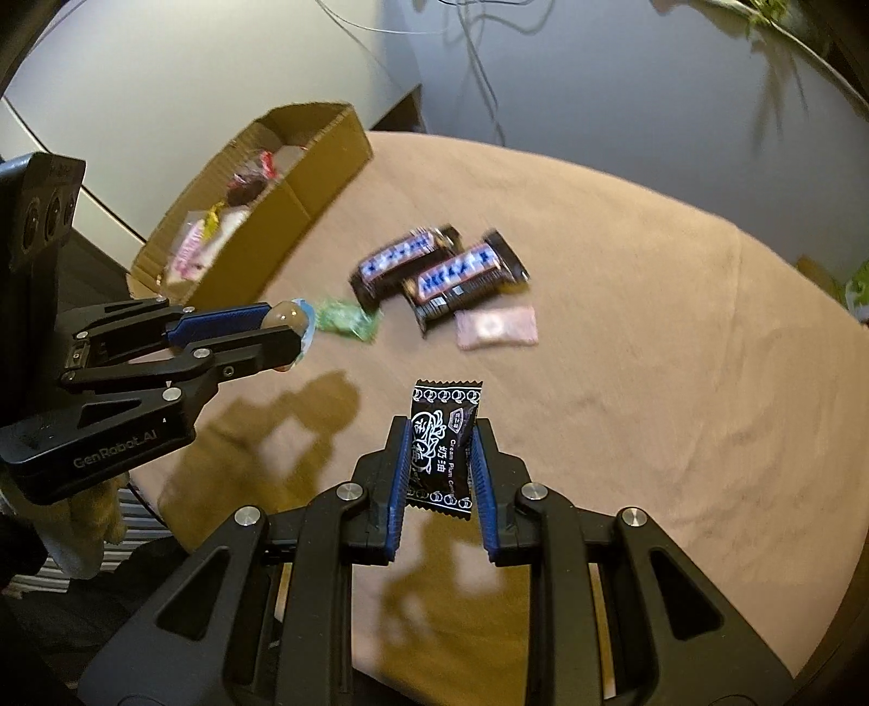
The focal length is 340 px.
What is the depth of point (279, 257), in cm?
25.2
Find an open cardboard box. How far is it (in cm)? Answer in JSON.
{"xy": [304, 196], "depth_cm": 24.3}
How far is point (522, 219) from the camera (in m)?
0.225
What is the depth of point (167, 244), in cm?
26.9
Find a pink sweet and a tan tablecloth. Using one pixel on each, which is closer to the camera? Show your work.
Pink sweet: at (497, 326), depth ≈ 19.6 cm
Tan tablecloth: at (652, 380), depth ≈ 16.7 cm
Compare the depths: 16.7 < 19.6
Closer: tan tablecloth
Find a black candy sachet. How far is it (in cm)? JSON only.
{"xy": [443, 446], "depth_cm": 11.1}
